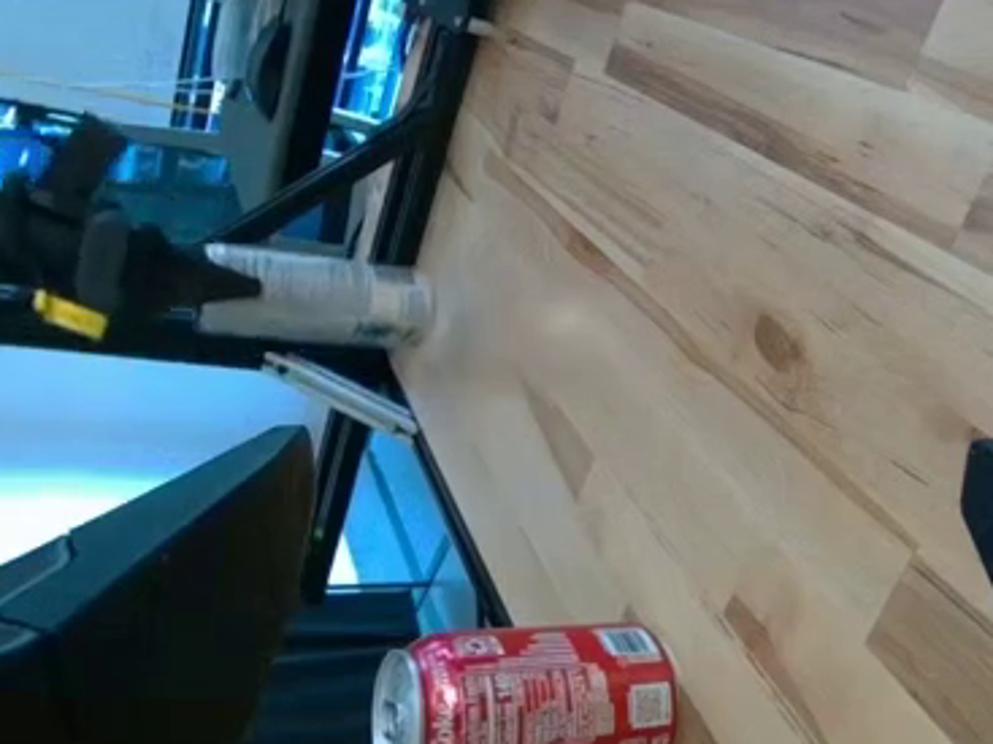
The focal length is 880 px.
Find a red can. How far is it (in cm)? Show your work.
Position in the image: (520, 712)
Edges: (375, 720), (675, 705)
Apparent size = √((675 − 375)² + (720 − 705)²) = 300 px
Real size ≈ 12.9 cm
Depth = focal length × real size ÷ apparent size = 880 × 12.9 ÷ 300 = 37.8 cm
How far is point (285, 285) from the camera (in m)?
0.62
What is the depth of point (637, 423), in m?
0.45
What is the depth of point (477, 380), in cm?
63.3
